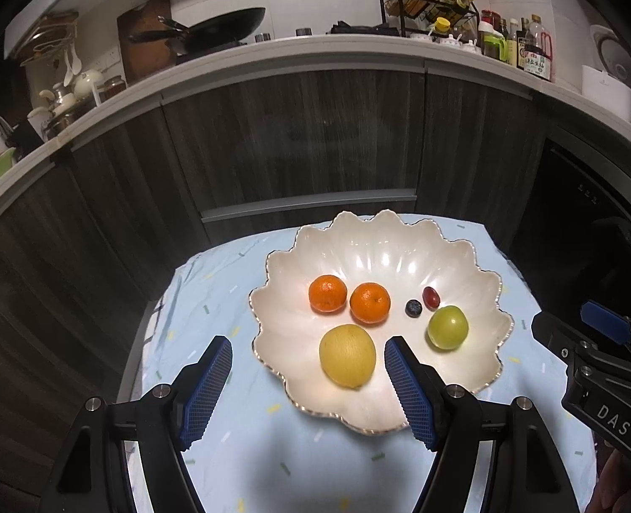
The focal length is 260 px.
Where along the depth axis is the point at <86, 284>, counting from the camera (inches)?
around 21.2 in
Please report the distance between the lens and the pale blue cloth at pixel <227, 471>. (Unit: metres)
around 0.175 m
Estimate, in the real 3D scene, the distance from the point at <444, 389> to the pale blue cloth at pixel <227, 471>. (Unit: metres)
around 0.231 m
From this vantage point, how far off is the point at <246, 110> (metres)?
around 0.473 m
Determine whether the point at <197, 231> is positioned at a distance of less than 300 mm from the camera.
no
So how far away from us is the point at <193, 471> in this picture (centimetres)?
around 16.9 cm
